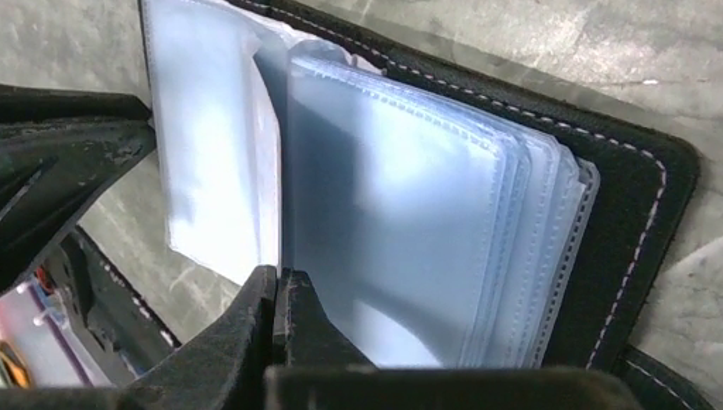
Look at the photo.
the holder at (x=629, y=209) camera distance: 0.102 metres
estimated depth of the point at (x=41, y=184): 0.199 metres
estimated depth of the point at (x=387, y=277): 0.141 metres
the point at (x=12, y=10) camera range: 0.292 metres
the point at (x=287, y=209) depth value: 0.157 metres
